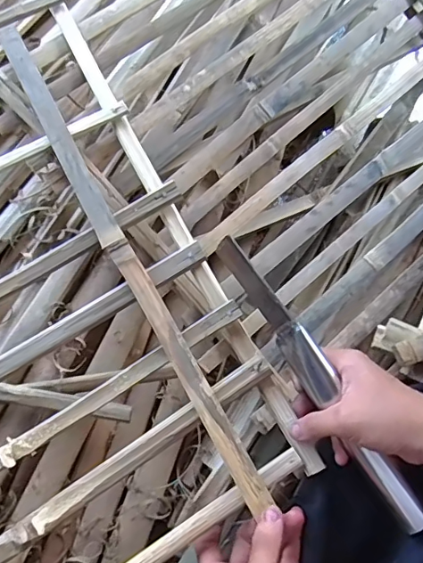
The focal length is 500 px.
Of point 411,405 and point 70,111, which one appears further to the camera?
point 70,111

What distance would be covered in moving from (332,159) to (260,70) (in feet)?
0.585

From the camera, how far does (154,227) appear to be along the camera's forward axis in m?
0.487

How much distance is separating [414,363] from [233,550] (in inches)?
9.31

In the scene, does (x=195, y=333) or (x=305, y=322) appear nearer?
(x=195, y=333)

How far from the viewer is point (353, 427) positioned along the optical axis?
1.205 feet

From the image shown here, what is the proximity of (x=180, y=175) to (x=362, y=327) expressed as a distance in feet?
0.784

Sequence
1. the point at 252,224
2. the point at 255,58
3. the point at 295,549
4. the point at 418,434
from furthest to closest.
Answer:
the point at 255,58 → the point at 252,224 → the point at 295,549 → the point at 418,434

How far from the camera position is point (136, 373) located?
41.3 cm

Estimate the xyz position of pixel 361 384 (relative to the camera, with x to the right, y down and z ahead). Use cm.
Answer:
(11.3, 7.7, 38.0)

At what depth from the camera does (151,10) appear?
59.1cm

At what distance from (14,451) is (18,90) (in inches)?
13.18

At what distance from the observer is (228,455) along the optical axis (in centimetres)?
38.7

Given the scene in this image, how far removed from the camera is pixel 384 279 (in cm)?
54.1

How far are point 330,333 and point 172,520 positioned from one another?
240 millimetres

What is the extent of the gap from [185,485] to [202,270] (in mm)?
208

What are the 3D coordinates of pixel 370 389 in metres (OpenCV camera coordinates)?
(0.118, 0.080, 0.375)

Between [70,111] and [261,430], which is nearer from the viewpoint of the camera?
[261,430]

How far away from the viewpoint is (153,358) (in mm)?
416

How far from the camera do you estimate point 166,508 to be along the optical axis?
1.557 ft

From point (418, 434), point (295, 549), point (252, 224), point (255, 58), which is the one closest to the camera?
point (418, 434)

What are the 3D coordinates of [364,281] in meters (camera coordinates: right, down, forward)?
(0.158, 0.001, 0.524)

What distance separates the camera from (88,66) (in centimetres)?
51.0
